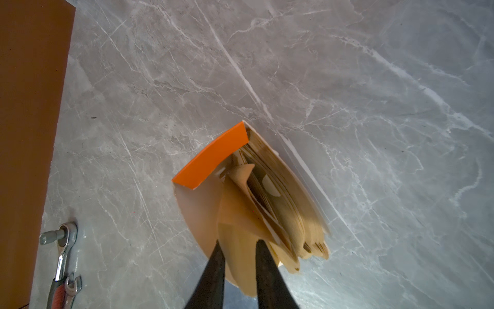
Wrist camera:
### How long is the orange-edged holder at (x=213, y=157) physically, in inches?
2 in

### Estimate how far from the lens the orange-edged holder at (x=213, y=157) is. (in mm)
102 mm

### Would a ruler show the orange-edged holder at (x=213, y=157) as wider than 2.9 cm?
No

